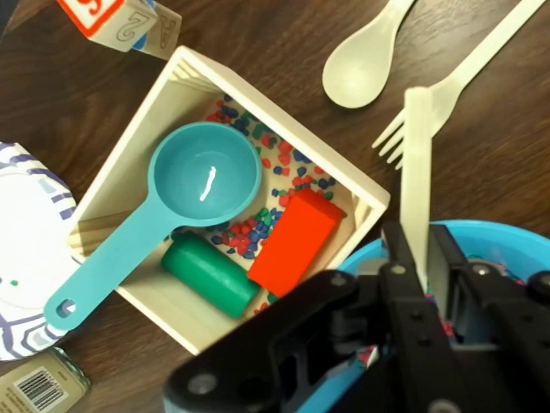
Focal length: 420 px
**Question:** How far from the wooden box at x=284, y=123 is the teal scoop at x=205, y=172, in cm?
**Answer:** 6.3

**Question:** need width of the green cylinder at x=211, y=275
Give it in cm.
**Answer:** 2.8

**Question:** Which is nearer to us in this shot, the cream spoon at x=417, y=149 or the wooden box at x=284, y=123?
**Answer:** cream spoon

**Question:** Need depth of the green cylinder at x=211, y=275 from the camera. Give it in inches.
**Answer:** 10.2

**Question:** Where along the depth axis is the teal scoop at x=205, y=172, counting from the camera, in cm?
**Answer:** 25.1

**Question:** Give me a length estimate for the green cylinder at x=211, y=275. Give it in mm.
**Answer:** 60

